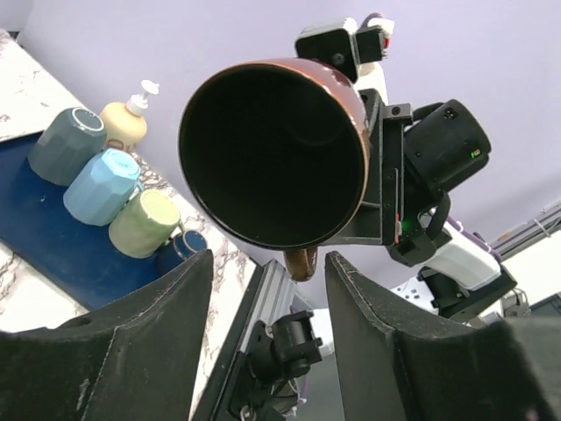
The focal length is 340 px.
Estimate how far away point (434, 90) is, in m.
0.633
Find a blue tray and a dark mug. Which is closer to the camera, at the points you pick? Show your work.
Blue tray: pixel (74, 253), depth ≈ 49.5 cm
Dark mug: pixel (186, 245), depth ≈ 56.2 cm
Depths: 49.5 < 56.2
Closer to the camera: blue tray
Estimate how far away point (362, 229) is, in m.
0.217
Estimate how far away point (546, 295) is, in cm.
228.3
